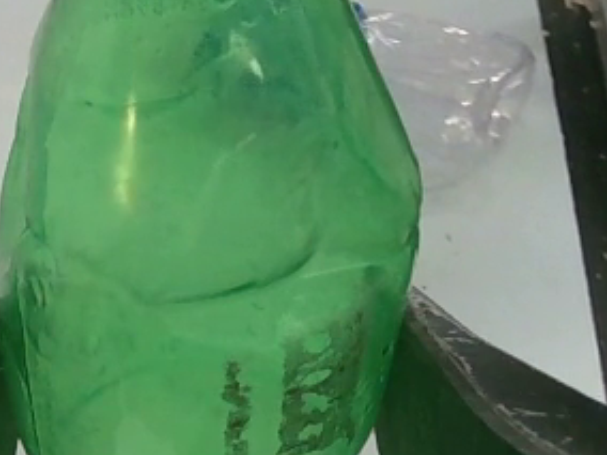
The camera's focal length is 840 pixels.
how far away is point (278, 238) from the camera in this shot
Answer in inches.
3.9 in
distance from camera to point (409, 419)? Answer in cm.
12.0 cm
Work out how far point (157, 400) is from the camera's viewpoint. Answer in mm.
106 mm
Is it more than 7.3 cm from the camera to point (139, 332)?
yes
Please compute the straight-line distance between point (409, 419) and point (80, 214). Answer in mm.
55 mm
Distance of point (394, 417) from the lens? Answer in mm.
128 mm
